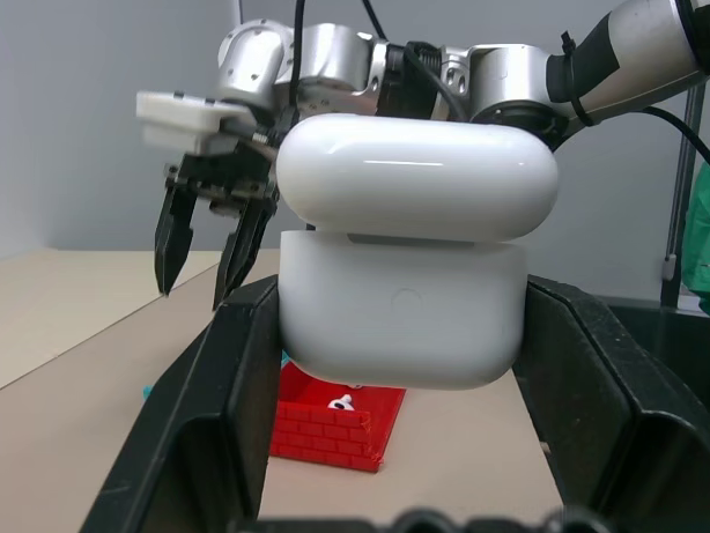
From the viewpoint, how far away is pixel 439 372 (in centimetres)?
8.6

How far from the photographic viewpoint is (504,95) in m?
0.318

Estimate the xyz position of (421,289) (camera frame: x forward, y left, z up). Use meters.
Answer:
(0.086, -0.013, -0.004)

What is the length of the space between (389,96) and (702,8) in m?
0.187

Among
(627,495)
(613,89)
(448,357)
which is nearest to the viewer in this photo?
(627,495)

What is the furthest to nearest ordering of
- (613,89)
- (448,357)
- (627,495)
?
1. (613,89)
2. (448,357)
3. (627,495)

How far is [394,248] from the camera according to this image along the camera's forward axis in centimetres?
8.6

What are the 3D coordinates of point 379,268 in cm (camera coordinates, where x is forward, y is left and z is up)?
(8.6, -0.5, 0.0)

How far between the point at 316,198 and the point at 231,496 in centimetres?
4.8

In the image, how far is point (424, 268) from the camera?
0.283ft

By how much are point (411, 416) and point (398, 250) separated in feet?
0.715

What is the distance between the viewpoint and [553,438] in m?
0.076

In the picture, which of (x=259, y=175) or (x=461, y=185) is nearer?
(x=461, y=185)

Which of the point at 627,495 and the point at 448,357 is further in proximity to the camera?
the point at 448,357

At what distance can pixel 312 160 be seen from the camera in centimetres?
7.5

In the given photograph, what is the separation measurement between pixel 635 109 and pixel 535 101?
6.5 centimetres

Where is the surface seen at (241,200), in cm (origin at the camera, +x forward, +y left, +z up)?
(33.2, 8.3, 4.8)

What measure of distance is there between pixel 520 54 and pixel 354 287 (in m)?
0.305

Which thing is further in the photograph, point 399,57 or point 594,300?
point 399,57

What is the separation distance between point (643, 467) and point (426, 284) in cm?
4.3

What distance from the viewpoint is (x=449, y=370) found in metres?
0.086

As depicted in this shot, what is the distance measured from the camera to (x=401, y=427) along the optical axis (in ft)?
0.889

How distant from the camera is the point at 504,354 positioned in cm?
8.5
